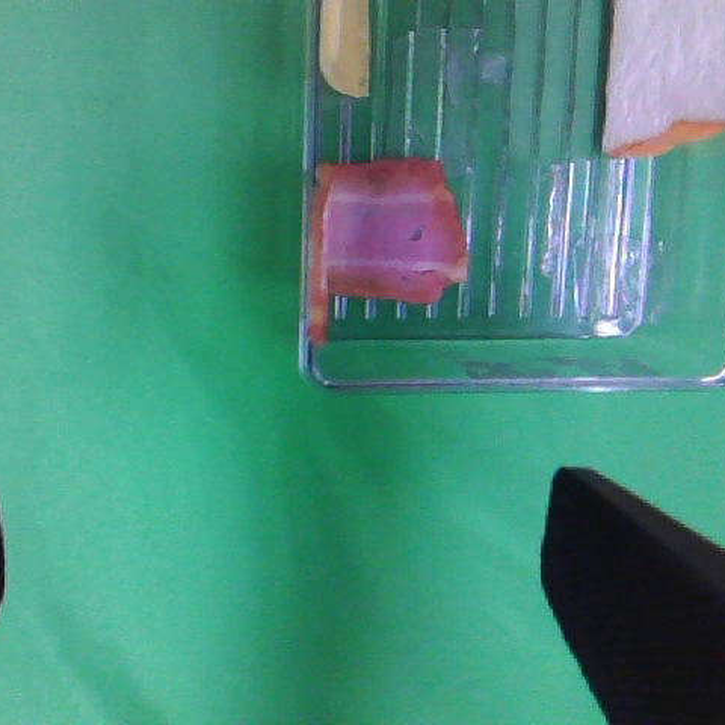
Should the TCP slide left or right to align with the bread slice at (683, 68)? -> right
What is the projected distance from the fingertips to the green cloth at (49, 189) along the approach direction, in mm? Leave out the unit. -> 154
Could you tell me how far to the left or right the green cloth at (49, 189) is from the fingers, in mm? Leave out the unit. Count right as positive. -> -74
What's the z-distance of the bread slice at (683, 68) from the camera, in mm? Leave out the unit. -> 218
